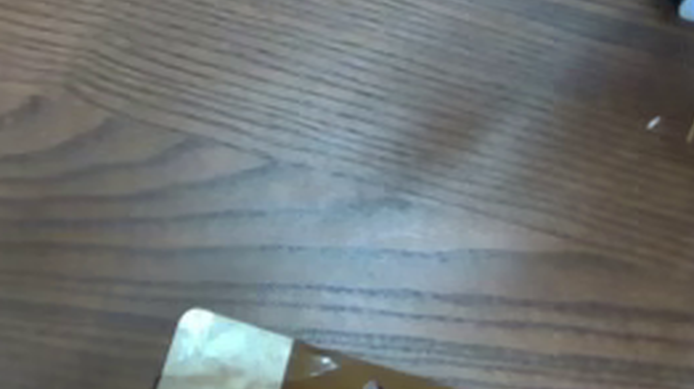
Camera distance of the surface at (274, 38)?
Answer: Around 0.333 m.
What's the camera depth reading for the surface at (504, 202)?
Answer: Around 0.345 m.
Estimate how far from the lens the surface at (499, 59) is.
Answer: Around 0.348 m.
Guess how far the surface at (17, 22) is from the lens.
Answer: Around 0.316 m.
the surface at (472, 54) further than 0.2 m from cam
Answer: Yes.
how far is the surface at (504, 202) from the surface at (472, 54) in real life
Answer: Around 0.059 m.
